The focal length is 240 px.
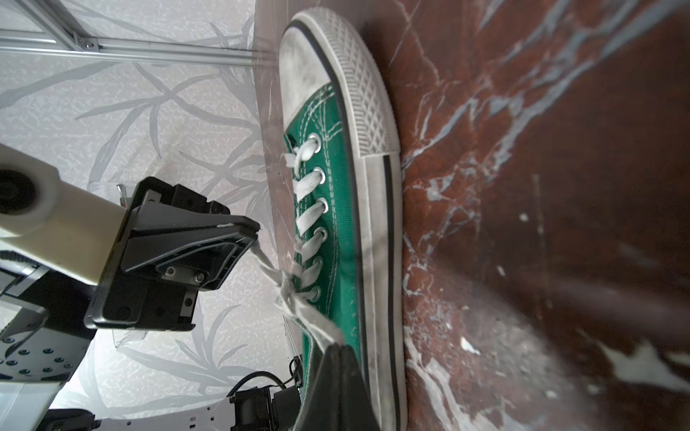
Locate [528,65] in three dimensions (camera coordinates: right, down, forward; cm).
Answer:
(5.2, -3.8, 6.5)

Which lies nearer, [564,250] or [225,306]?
[564,250]

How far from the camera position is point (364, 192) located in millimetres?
117

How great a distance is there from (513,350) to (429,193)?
6.0 cm

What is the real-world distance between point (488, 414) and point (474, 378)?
0.01 meters

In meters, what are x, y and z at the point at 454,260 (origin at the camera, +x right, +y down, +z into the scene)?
(0.048, 0.016, 0.098)

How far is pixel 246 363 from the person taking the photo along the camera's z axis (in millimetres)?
772

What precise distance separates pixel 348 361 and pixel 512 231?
0.07m

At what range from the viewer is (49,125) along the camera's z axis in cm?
57.8

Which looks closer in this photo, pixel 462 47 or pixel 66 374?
pixel 462 47

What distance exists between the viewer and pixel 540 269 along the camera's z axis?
2.73 inches

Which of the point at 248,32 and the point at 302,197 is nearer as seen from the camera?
the point at 302,197

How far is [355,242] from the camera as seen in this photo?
0.12 meters

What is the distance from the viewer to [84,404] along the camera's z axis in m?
0.63

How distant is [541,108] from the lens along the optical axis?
6.4 centimetres

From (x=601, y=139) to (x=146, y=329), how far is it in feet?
0.77

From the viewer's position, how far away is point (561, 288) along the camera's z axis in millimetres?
65

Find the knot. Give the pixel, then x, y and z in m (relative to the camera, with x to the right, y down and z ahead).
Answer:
(288, 287), at (-0.029, 0.039, 0.144)
